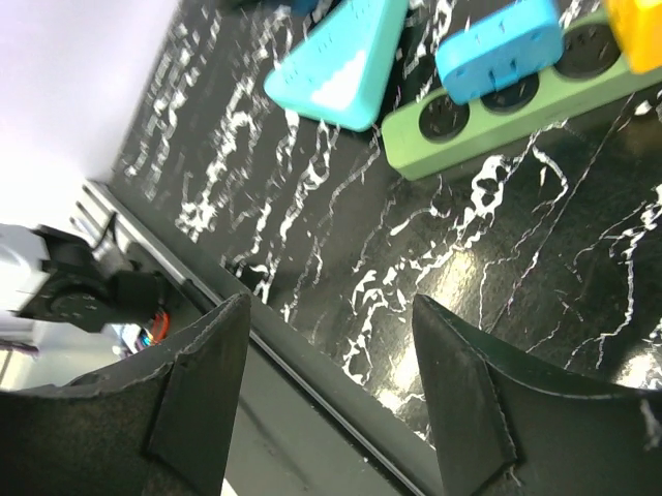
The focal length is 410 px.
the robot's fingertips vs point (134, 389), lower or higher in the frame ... higher
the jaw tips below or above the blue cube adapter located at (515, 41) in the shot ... below
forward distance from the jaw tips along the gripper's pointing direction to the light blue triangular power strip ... 0.240 m
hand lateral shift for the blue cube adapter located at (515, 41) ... 0.096 m right
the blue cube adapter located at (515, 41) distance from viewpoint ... 0.208 m
